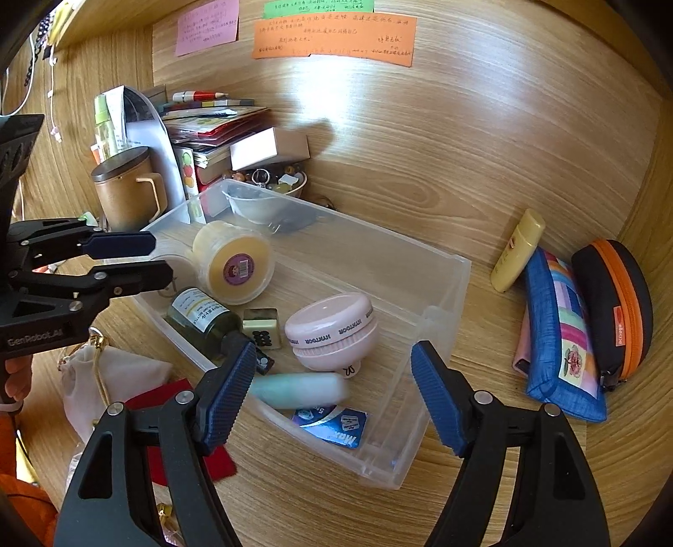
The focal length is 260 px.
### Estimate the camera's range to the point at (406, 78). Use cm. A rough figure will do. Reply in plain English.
The estimated depth of the point at (406, 78) from the camera is 20 centimeters.

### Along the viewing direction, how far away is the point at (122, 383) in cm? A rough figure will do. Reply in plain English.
Along the camera's viewing axis, the point at (122, 383) is 12 centimeters out.

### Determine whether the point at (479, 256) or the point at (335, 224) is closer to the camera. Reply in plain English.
When the point at (479, 256) and the point at (335, 224) are compared by distance to the camera, the closer is the point at (335, 224).

